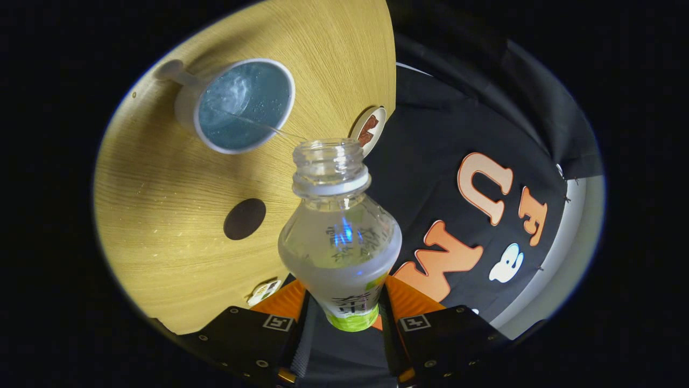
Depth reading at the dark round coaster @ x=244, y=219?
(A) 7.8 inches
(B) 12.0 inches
(B) 12.0 inches
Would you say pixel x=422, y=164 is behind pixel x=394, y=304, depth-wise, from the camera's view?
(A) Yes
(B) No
(A) Yes
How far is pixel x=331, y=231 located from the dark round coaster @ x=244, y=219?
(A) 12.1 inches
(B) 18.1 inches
(A) 12.1 inches
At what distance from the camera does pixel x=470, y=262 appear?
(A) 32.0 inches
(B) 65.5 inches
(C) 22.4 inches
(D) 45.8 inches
(C) 22.4 inches
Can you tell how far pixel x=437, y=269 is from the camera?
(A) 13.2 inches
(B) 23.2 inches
(B) 23.2 inches
